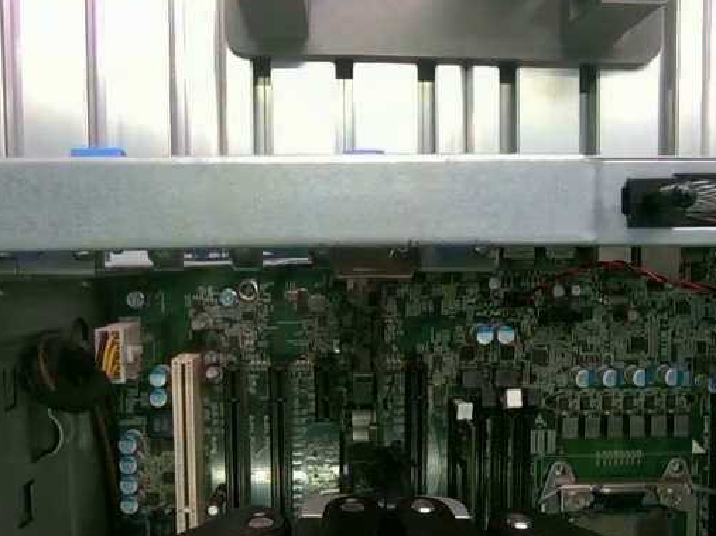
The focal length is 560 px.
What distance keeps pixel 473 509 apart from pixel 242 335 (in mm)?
133

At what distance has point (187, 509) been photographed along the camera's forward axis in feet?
0.778

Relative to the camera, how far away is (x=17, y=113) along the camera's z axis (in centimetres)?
26.1

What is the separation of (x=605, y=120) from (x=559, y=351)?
117 mm

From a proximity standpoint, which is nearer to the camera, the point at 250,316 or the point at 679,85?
the point at 250,316

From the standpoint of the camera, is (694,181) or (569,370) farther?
(569,370)

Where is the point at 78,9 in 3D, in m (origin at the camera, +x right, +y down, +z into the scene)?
(-0.132, -0.122, 0.262)

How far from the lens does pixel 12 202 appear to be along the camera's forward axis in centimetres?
9.8

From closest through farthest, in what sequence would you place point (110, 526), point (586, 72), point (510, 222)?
point (510, 222), point (110, 526), point (586, 72)

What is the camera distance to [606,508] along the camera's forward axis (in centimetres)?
25.4

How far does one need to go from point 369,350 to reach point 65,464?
0.133 metres

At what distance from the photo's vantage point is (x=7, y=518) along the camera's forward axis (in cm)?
17.9

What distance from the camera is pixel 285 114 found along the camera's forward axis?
26.8 cm

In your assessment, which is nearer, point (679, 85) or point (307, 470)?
point (307, 470)

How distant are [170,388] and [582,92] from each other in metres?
0.242

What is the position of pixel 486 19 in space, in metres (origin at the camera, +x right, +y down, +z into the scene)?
(0.061, -0.119, 0.269)

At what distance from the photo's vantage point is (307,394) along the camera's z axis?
0.251 metres

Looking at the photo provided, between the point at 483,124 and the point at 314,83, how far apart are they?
84 mm

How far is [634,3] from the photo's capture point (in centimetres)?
23.1

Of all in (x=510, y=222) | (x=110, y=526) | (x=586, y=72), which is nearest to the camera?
(x=510, y=222)

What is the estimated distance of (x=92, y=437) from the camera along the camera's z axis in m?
0.240

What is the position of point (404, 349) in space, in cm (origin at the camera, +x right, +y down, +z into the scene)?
(2.1, 3.7, 25.3)

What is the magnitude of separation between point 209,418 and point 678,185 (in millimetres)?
209
